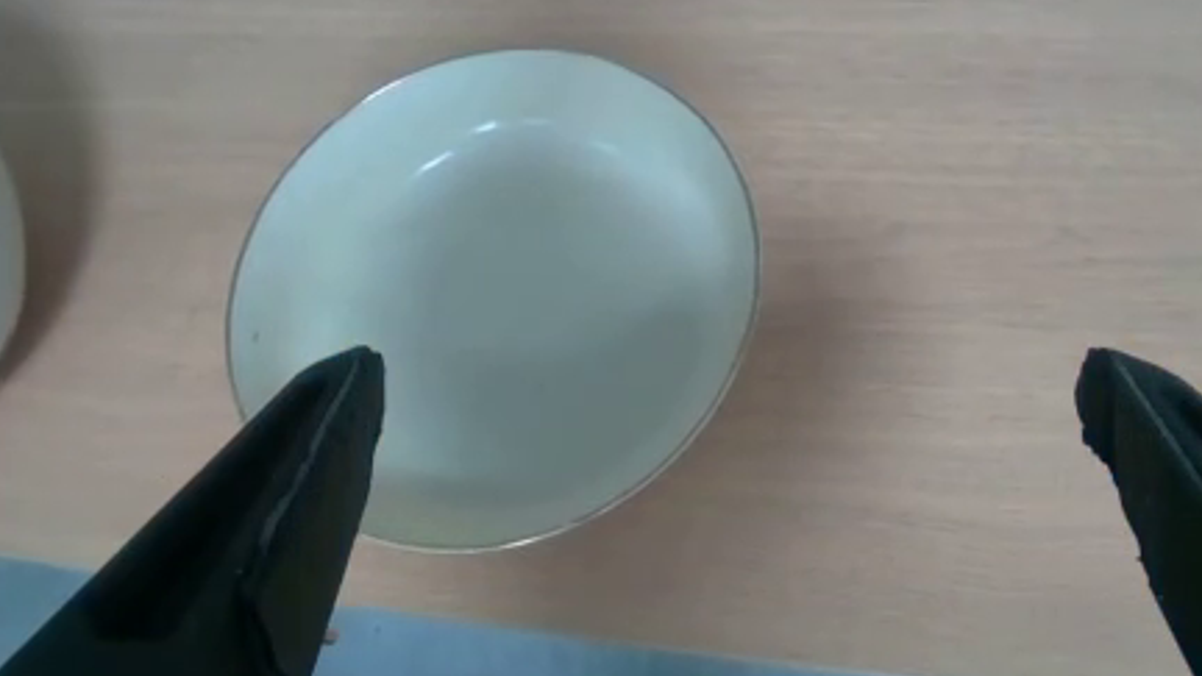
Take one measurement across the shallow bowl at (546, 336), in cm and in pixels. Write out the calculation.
Real span ≈ 12.4 cm
Opposite edges: (323, 128), (675, 457)
Apparent span = √((675 - 323)² + (457 - 128)²) = 482 px
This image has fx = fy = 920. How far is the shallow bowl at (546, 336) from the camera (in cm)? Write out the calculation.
Depth = focal length · real span / apparent span = 920 · 12.4 / 482 = 23.7 cm
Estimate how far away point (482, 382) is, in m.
0.227
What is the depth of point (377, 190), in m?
0.247
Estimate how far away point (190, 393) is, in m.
0.235
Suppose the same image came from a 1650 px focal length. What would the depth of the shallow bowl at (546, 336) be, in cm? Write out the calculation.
Depth = focal length · real span / apparent span = 1650 · 12.4 / 482 = 42.4 cm
